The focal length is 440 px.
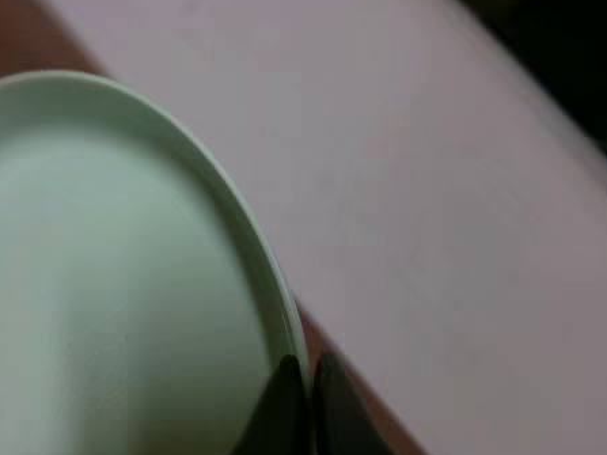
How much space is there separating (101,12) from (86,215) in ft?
1.891

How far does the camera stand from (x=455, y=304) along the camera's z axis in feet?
1.636

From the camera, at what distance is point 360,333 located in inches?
22.11

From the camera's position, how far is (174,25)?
54.8 centimetres

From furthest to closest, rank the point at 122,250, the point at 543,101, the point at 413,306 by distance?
the point at 413,306 → the point at 543,101 → the point at 122,250

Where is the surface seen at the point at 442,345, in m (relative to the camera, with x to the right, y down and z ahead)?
(0.163, 0.139, 0.520)

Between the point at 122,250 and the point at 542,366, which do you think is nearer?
the point at 122,250

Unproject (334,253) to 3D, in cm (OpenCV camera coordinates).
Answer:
(3.8, 3.2, 54.4)

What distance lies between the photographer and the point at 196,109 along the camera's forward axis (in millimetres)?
569

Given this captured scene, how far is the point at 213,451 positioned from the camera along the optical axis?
0.382 feet

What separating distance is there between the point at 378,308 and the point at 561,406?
0.727 feet

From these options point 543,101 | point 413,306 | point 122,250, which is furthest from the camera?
point 413,306

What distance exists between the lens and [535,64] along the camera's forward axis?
1.401 feet

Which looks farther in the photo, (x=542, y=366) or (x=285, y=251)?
(x=285, y=251)

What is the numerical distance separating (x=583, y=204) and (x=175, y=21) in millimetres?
503

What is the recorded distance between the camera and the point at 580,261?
0.434 m

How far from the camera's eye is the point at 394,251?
511mm

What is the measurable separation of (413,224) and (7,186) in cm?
41.5

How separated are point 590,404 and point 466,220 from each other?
0.236 meters

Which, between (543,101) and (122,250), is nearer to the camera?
(122,250)

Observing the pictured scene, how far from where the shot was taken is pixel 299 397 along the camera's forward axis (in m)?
0.076

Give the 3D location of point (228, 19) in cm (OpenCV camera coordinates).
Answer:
(-8.8, -24.5, 51.6)

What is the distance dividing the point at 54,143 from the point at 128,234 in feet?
0.122
